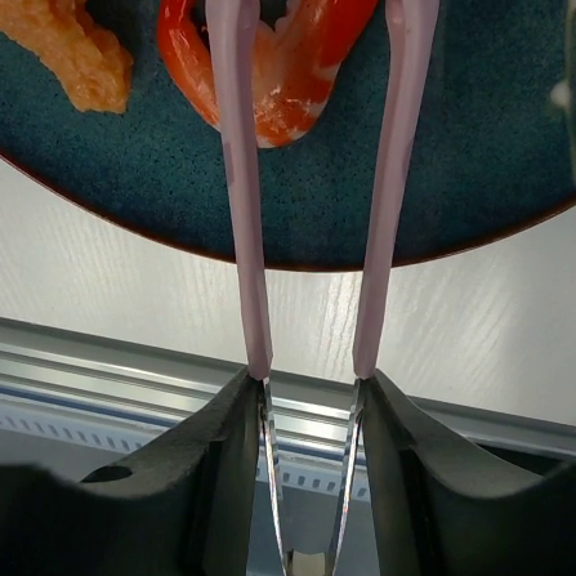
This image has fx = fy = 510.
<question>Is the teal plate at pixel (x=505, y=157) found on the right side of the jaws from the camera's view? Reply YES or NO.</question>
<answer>YES</answer>
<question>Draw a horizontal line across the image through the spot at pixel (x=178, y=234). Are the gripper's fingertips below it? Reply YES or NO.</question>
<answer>YES</answer>
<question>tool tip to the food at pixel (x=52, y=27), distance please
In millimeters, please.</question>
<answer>106 mm</answer>
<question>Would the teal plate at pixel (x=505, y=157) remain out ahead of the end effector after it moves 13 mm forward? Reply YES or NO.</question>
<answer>YES</answer>
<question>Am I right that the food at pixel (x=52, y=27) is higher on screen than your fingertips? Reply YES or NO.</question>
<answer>YES</answer>
